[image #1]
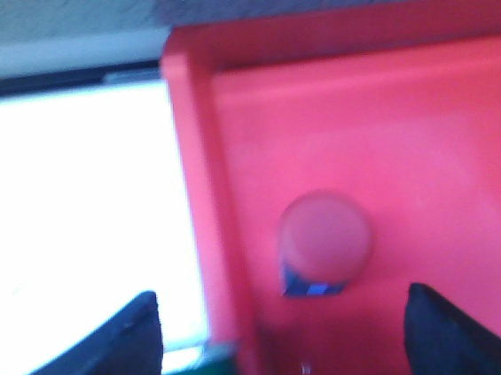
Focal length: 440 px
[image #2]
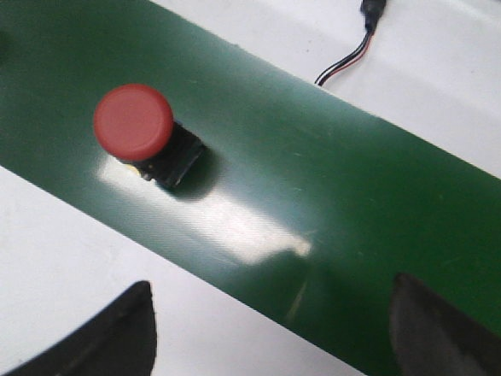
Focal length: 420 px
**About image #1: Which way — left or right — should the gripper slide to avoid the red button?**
left

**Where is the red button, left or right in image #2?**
left

